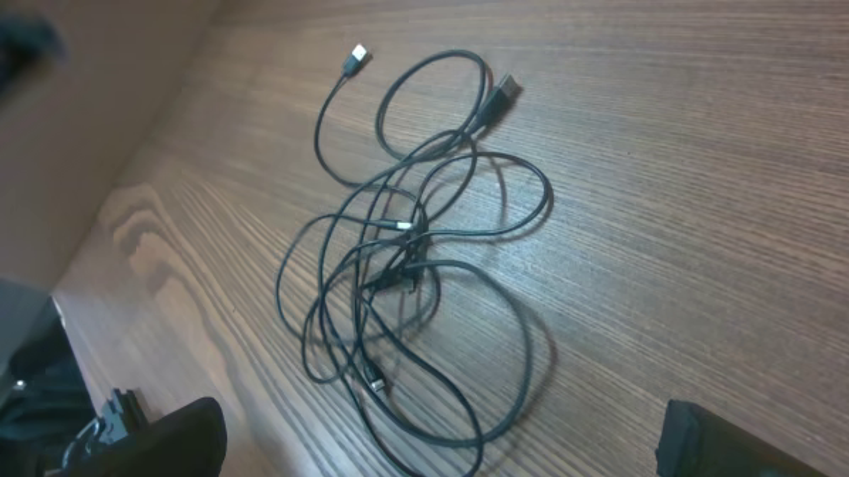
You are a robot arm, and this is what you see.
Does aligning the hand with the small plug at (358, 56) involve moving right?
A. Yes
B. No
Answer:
B
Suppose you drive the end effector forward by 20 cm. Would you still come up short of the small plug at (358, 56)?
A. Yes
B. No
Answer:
A
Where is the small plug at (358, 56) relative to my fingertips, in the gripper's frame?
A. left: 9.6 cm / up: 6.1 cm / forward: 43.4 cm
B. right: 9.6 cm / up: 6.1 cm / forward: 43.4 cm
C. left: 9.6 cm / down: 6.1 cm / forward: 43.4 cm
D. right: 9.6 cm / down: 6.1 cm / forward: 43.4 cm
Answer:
A
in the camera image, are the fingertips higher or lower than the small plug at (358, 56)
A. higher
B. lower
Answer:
B
